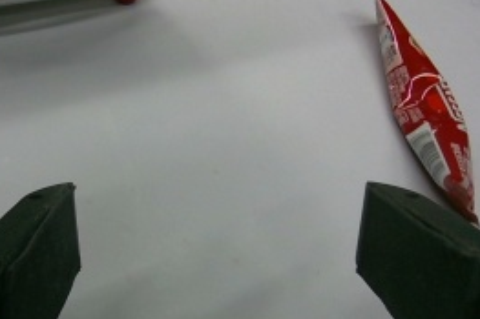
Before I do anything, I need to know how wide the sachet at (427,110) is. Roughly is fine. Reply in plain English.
The width across the sachet at (427,110) works out to 3 cm.
